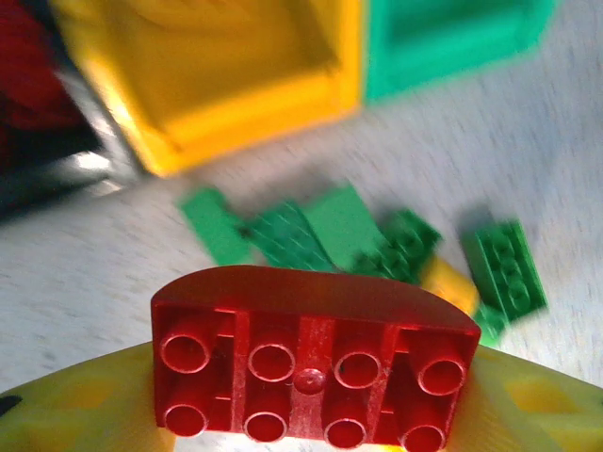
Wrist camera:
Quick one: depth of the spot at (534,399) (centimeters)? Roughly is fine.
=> Around 7cm
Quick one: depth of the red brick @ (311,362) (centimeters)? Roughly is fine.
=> Around 7cm
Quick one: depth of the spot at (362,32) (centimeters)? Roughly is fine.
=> Around 17cm
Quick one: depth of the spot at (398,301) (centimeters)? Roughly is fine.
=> Around 8cm
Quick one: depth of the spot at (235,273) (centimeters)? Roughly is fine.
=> Around 9cm
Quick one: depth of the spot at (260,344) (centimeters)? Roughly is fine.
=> Around 7cm
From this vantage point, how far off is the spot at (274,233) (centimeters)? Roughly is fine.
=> Around 21cm
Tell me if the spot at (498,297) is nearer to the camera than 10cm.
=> No
